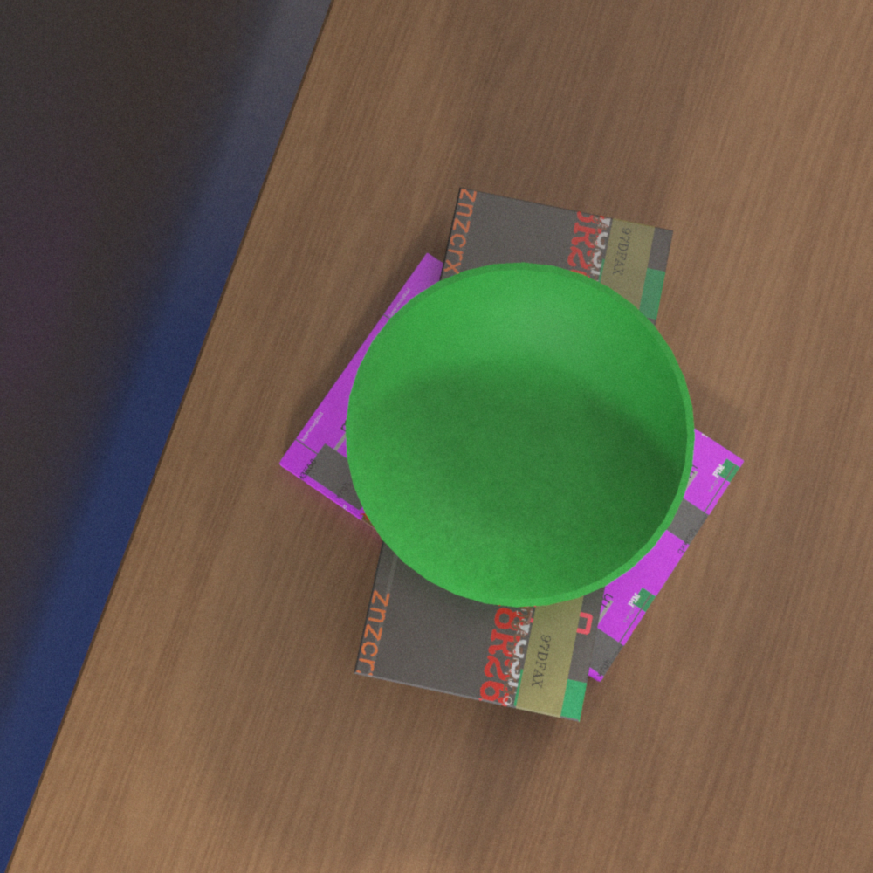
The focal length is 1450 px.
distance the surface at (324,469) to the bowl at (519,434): 4 in
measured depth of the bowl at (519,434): 24 in
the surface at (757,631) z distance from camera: 26 in
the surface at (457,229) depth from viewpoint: 25 in
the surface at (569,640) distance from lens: 24 in
